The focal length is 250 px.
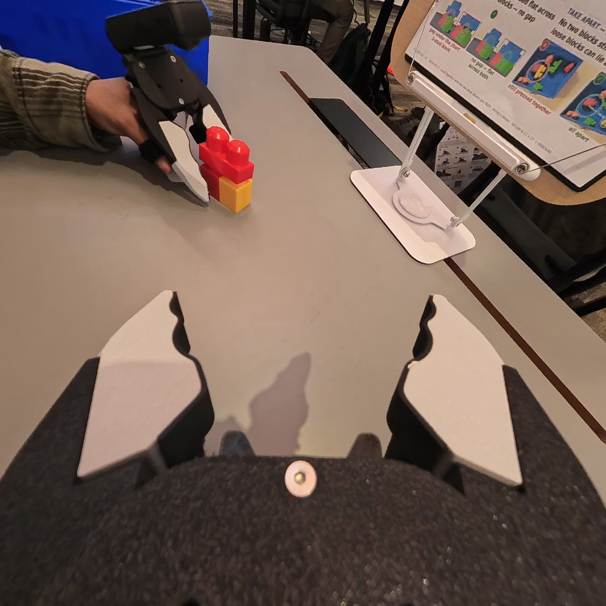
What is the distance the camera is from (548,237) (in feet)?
2.719

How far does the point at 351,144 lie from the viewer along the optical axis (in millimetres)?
530

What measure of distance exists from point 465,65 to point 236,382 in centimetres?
45.4

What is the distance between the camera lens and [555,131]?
26.9 cm

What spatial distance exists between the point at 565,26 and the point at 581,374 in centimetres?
42.0

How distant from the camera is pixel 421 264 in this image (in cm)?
40.3

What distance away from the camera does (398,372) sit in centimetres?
30.0

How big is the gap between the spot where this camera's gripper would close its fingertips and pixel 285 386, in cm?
15.2

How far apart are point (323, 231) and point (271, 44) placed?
0.670 meters

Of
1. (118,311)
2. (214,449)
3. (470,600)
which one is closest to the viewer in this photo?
(470,600)

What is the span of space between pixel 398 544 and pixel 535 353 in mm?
459

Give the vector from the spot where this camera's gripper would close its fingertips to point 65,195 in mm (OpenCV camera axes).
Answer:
(-286, -120, 162)

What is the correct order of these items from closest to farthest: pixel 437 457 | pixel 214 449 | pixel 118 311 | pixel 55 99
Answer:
1. pixel 437 457
2. pixel 214 449
3. pixel 118 311
4. pixel 55 99

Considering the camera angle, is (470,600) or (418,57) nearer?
(470,600)

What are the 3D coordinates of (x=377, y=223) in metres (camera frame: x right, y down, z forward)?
(0.125, -0.133, 0.426)

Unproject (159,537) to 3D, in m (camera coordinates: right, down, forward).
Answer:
(-0.023, 0.038, 0.042)

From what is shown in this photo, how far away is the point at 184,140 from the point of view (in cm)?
30.5

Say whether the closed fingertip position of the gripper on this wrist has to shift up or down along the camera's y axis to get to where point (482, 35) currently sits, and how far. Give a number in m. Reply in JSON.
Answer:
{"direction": "up", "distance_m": 0.296}

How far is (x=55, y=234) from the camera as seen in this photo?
10.97 inches

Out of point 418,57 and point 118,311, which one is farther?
point 418,57

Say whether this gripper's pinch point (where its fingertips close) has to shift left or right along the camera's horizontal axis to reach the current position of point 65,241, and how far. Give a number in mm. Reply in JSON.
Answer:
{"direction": "left", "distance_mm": 259}

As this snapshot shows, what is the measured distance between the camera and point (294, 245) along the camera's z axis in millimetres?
357

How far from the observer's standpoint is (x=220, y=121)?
33.5cm

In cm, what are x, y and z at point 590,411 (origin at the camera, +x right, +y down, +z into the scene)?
(38.5, 14.6, 34.1)

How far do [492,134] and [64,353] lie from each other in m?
0.507

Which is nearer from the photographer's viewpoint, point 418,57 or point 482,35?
point 482,35

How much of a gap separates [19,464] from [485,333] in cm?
44.6
